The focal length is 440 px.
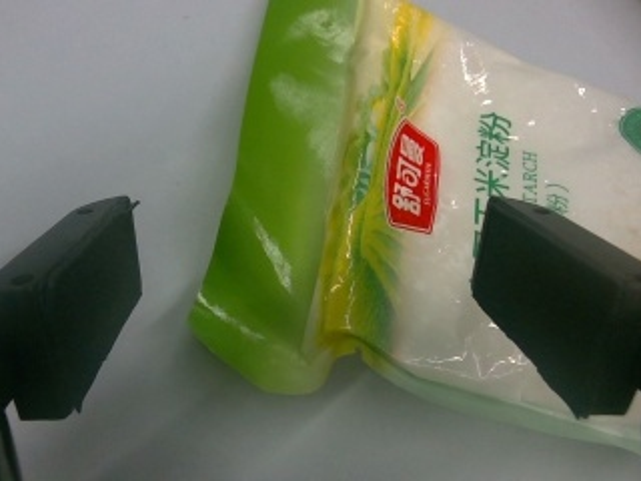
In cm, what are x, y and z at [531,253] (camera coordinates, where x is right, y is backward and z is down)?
(3.9, -8.5, 0.2)

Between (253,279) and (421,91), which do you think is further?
(421,91)

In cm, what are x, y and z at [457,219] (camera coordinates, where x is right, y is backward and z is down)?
(4.0, -13.4, -0.6)

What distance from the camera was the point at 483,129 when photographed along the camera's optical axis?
154mm

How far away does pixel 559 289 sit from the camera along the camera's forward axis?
79 millimetres

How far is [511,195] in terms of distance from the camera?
0.477ft

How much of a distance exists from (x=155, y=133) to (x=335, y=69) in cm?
6.2

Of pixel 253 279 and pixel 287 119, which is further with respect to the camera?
pixel 287 119

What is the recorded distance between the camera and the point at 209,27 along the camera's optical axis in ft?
0.496

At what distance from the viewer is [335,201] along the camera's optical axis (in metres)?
0.121

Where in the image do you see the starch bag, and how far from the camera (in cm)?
[457, 211], 13.5 cm

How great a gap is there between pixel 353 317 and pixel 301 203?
34 mm

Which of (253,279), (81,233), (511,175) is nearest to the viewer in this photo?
(81,233)

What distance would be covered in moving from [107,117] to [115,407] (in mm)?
86

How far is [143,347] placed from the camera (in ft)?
0.370

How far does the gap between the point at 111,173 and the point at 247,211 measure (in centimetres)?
4.6

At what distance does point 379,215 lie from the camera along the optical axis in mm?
123

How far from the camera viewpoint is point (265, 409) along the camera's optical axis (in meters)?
0.119
